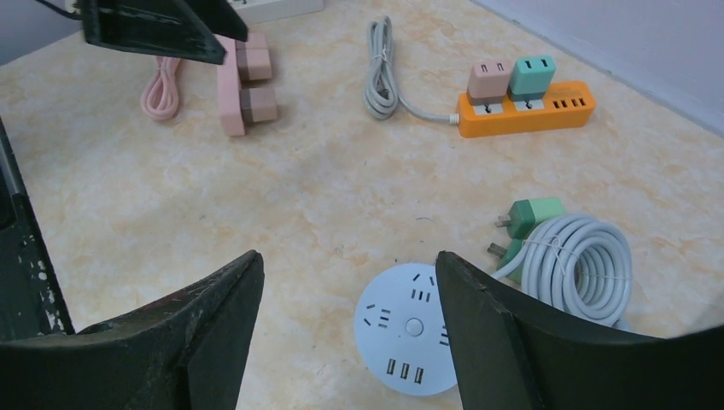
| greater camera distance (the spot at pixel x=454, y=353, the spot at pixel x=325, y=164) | The spot at pixel x=325, y=164. |
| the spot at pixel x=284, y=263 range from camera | 39.7 centimeters. |
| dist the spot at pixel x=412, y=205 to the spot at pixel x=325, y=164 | 12.1 centimeters. |
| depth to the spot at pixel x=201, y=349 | 8.8 centimeters. |
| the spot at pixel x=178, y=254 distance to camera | 41.3 centimeters. |
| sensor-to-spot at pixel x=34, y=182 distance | 48.5 centimeters. |
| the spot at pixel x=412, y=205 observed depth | 42.0 centimeters. |
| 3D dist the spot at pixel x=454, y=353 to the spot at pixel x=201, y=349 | 7.9 centimeters. |
